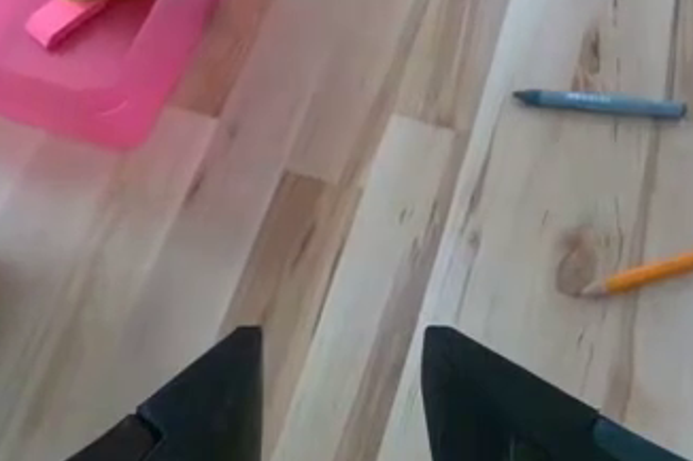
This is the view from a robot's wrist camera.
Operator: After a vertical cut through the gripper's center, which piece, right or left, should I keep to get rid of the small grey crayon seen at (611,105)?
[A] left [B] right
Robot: [A] left
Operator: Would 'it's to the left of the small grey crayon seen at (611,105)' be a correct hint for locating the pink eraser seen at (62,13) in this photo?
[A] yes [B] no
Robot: [A] yes
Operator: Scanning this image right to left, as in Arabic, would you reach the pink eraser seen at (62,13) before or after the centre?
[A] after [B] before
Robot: [A] after
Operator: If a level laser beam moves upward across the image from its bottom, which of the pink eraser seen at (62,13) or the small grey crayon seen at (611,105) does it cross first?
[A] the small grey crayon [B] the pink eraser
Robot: [A] the small grey crayon
